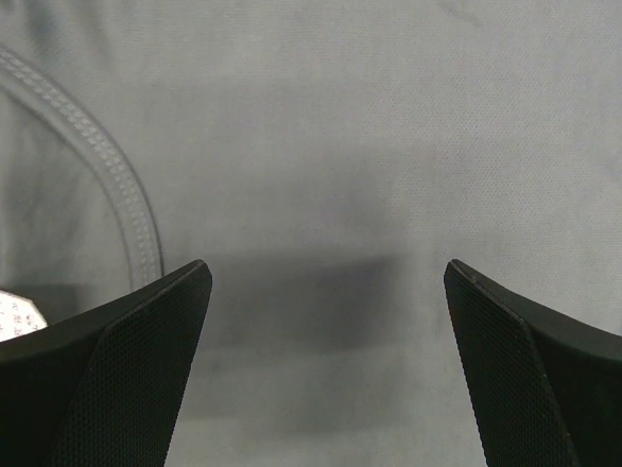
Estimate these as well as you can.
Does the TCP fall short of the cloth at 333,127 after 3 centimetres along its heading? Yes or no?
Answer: yes
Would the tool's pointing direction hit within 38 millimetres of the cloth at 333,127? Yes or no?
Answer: yes
